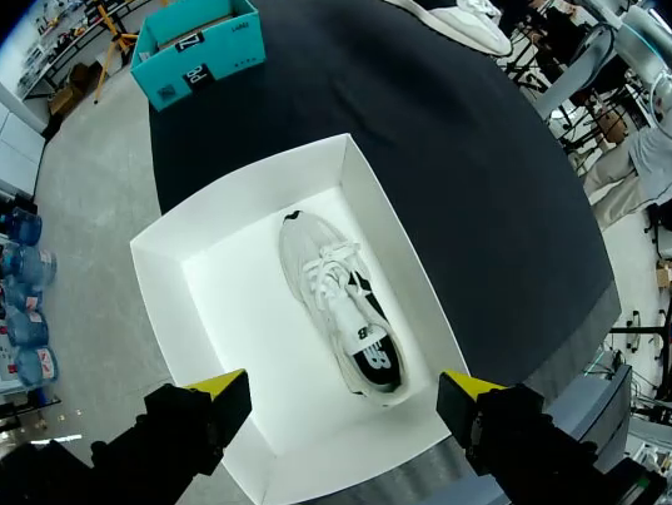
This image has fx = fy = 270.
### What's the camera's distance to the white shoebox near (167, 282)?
0.32 m

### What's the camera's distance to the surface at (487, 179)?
0.46 m

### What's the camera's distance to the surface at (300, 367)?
0.37 m

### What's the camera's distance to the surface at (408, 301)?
0.35 m

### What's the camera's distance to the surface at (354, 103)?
0.48 m

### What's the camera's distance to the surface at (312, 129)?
0.46 m

